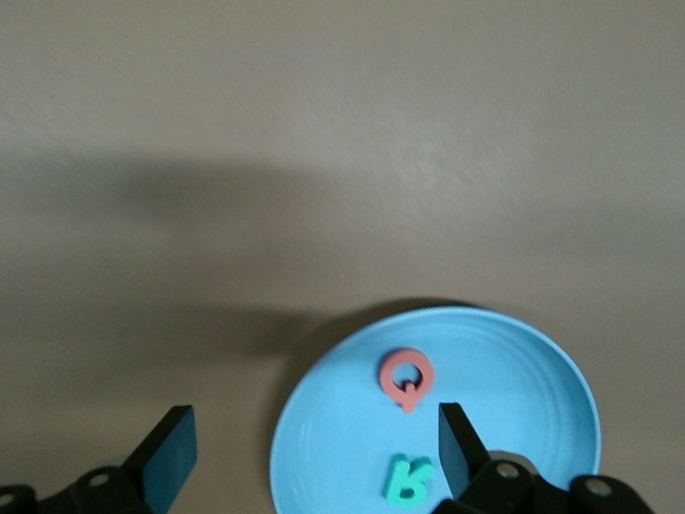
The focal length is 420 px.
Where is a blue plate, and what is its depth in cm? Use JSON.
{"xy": [521, 391], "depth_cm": 25.7}
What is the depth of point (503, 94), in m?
0.228
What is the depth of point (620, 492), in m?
0.093
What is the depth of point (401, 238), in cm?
23.9
